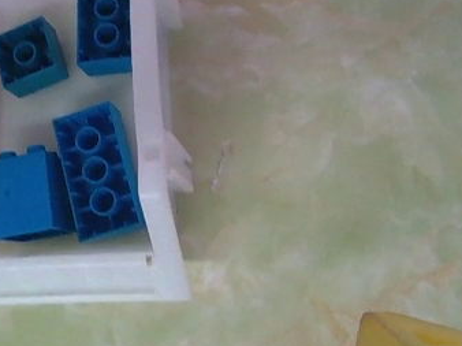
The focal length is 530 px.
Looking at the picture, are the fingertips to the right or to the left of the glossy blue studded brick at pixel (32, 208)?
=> Right.
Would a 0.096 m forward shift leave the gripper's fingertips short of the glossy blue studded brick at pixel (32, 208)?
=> Yes.
